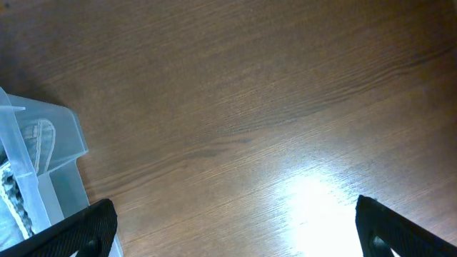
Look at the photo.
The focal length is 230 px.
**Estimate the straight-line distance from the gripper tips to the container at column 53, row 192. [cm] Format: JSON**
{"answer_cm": 19.6}

